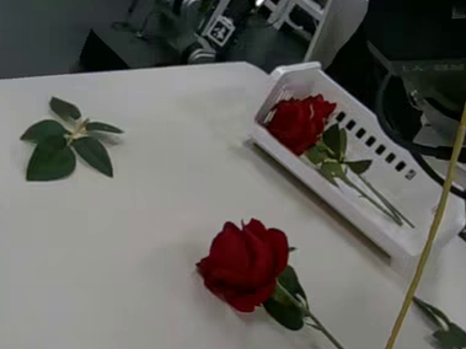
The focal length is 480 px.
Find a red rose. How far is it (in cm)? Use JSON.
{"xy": [245, 267], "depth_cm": 44.8}
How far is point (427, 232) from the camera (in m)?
0.820
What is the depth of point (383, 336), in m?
0.593
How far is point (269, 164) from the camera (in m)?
0.771
